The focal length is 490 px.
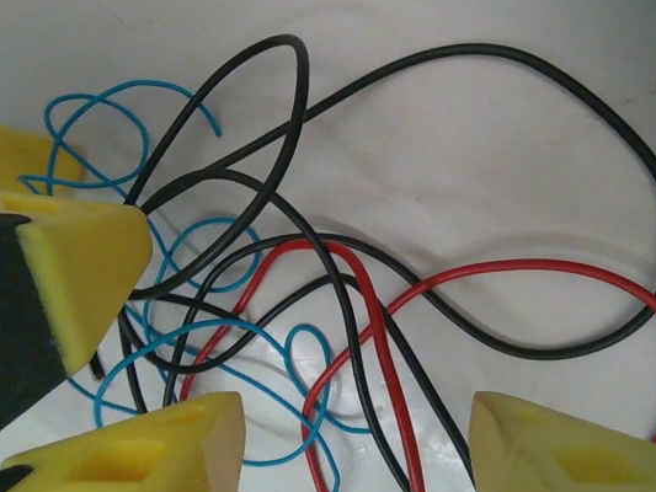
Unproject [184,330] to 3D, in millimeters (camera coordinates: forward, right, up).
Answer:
(182, -53, -31)

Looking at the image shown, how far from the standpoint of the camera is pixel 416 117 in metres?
0.15

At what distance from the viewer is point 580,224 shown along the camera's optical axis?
134mm

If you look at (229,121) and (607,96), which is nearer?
(607,96)

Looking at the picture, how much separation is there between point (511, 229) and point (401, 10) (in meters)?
0.07

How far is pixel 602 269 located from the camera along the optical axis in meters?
0.13

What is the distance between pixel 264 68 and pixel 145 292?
0.08m

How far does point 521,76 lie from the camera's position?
0.441 ft

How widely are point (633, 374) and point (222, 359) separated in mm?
135

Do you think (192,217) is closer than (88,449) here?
No

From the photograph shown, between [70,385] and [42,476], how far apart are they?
0.17 meters

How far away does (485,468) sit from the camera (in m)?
0.08

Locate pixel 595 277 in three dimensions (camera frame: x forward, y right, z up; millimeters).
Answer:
(131, 74, -9)

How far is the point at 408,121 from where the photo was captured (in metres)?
0.15

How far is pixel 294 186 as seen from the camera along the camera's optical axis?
0.541 feet

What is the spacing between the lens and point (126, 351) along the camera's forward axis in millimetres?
189

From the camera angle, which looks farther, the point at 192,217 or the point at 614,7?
the point at 192,217

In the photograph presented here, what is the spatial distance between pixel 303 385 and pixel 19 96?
0.17m

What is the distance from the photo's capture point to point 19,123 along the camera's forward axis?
0.21 m

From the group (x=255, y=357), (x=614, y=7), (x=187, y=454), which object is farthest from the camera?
(x=255, y=357)

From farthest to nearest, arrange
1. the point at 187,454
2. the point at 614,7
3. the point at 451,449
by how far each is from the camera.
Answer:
1. the point at 451,449
2. the point at 614,7
3. the point at 187,454

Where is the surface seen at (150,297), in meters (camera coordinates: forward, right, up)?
(0.148, -0.053, -0.015)
